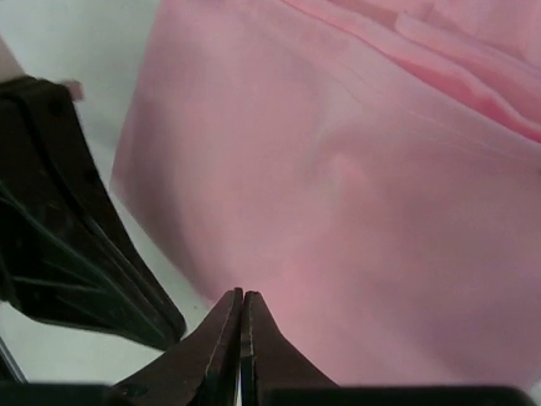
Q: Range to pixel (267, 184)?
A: ~24.7cm
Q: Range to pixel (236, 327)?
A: ~11.3cm
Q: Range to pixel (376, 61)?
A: ~20.7cm
